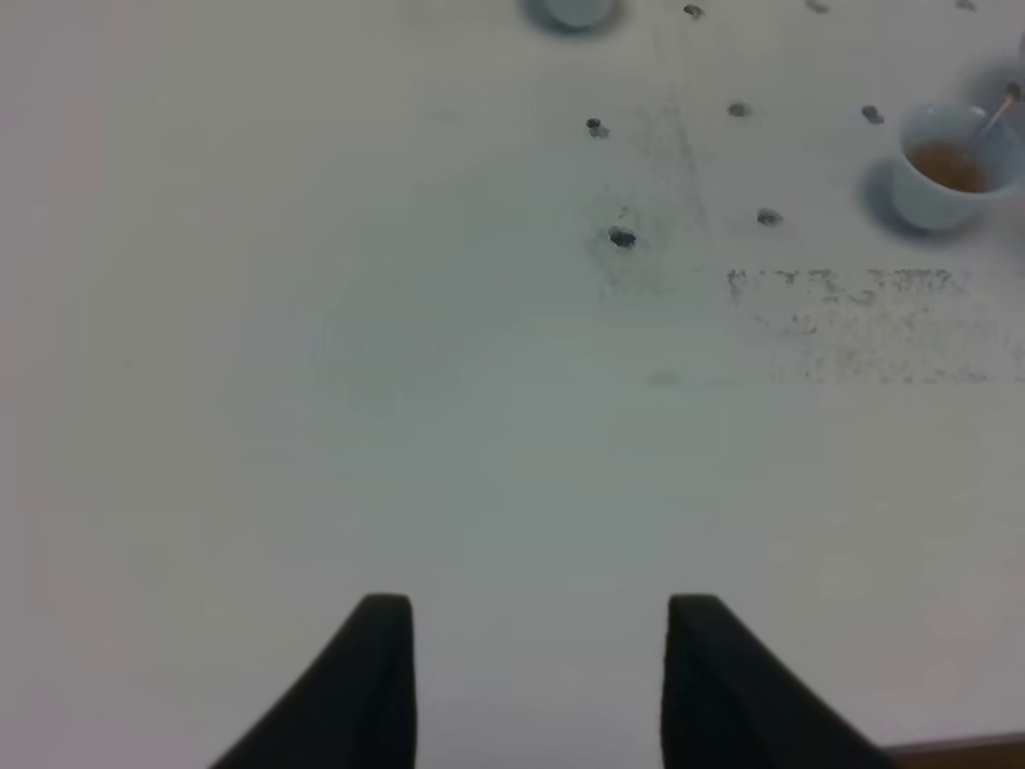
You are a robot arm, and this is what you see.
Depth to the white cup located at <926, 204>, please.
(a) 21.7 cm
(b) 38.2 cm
b

